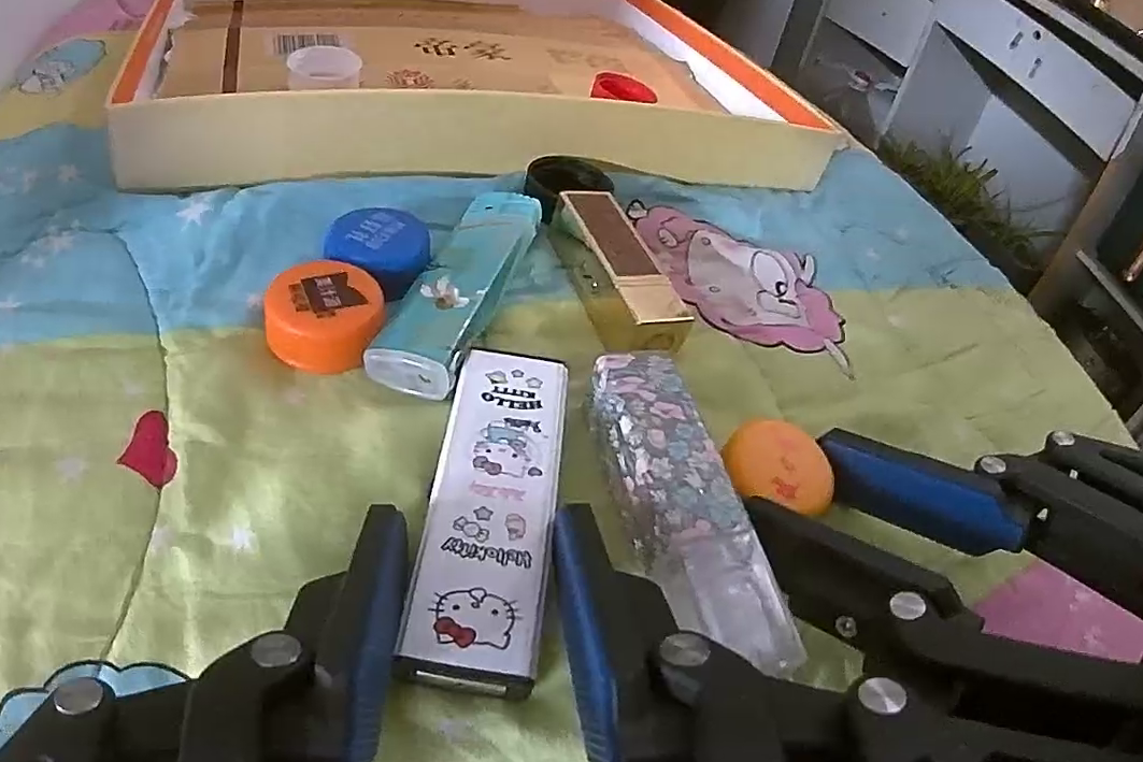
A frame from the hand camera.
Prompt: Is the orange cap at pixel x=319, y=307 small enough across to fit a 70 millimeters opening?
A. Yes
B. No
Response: A. Yes

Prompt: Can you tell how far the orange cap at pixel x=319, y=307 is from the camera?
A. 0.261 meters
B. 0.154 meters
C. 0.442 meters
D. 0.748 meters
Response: B. 0.154 meters

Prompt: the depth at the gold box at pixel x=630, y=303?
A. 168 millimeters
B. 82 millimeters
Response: A. 168 millimeters

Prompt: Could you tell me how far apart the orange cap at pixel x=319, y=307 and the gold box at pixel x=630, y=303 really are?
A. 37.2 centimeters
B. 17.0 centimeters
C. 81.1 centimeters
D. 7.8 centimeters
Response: D. 7.8 centimeters

